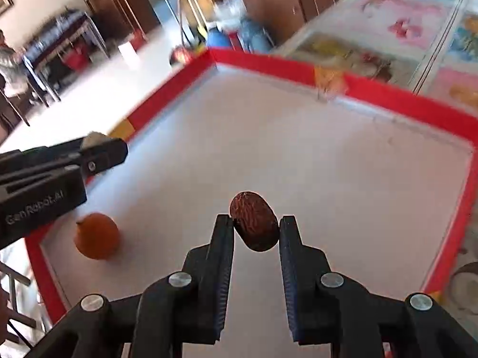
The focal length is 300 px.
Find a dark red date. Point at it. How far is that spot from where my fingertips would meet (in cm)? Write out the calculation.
Where the fingertips would meet: pixel (258, 228), depth ≈ 12.9 cm
Dark red date: pixel (254, 220), depth ≈ 11.7 cm
Forward = object depth − fingertip depth = 11.7 − 12.9 = -1.2 cm
Right of the fingertips ≈ -0.2 cm
Down from the fingertips ≈ -0.7 cm
Distance = √(forward² + right² + down²) = √((-1.2)² + (-0.2)² + (-0.7)²) = 1.4 cm
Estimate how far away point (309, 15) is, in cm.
137.2
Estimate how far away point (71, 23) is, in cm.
267.6
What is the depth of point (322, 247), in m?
0.15
